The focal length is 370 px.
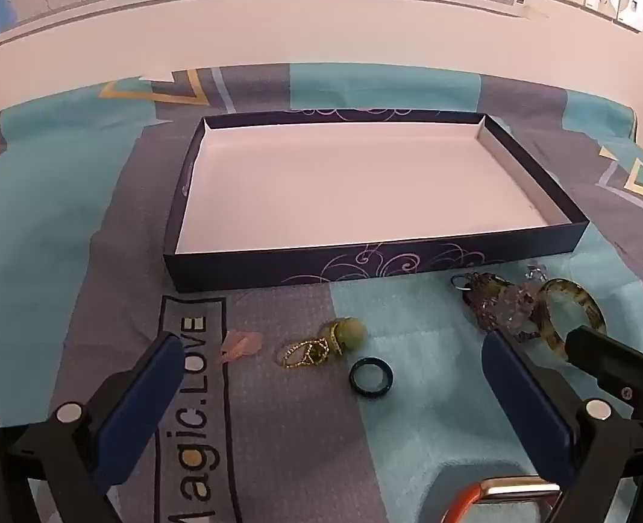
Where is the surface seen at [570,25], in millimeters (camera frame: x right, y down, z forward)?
(371, -340, 371)

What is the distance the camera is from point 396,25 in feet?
1.234

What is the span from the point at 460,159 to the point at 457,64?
186 millimetres

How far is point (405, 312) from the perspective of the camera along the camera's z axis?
21.3cm

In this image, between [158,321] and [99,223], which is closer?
[158,321]

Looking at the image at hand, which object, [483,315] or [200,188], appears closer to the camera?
[483,315]

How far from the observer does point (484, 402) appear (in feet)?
0.562

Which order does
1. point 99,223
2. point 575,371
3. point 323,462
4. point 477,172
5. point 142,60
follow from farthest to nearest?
1. point 142,60
2. point 477,172
3. point 99,223
4. point 575,371
5. point 323,462

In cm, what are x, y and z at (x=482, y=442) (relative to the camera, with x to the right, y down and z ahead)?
(7.8, 9.1, 15.6)

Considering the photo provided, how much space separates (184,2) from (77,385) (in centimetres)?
39.6

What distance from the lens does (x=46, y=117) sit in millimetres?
359

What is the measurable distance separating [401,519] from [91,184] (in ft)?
1.136

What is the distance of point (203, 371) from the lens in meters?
0.181

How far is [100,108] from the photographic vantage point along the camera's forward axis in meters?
0.373

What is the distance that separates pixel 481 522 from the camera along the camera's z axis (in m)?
0.126

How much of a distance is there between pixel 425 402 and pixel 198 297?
140mm

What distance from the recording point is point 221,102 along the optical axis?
1.325ft

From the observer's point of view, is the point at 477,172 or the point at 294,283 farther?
the point at 477,172

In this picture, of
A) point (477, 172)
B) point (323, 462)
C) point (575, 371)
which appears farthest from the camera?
point (477, 172)

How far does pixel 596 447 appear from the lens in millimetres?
50

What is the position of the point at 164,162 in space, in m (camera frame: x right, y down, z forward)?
(-0.145, -0.088, 0.311)

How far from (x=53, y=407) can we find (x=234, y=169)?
0.233m

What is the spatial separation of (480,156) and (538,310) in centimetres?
20.3
